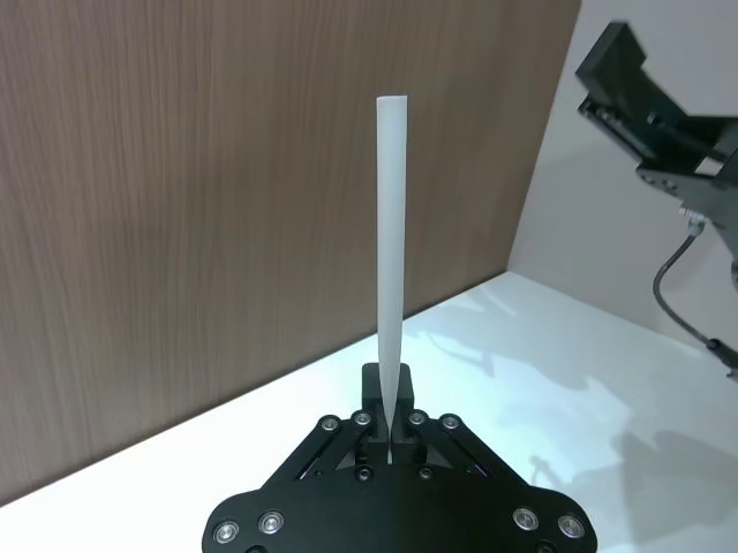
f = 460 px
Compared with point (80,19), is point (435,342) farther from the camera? yes
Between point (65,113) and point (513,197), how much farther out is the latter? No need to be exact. 473 mm
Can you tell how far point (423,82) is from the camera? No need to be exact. 442 mm
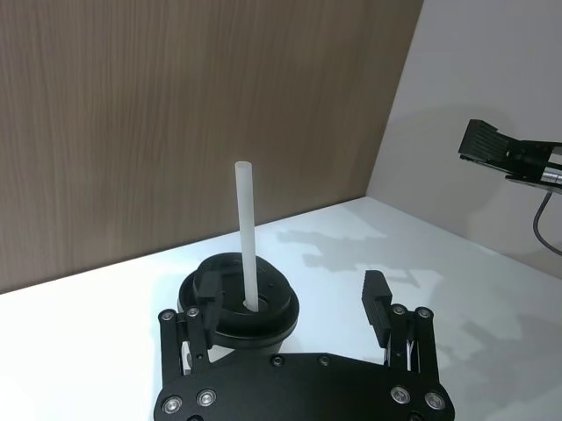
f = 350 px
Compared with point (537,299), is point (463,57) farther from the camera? yes
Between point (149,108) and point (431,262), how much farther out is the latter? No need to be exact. 232 mm
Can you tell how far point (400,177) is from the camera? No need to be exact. 802 mm
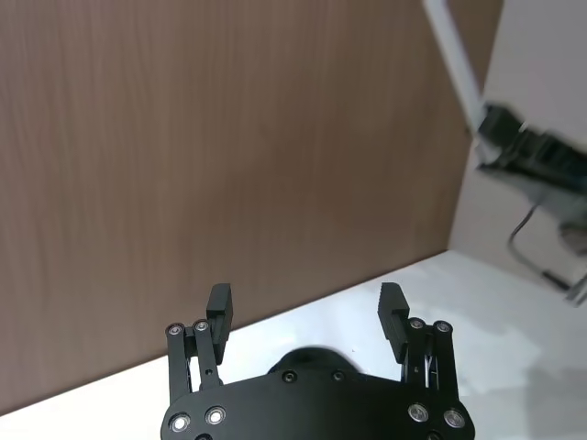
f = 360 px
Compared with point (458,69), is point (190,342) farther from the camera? no
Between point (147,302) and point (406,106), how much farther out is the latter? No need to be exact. 182 mm
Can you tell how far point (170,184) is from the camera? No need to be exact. 374 mm
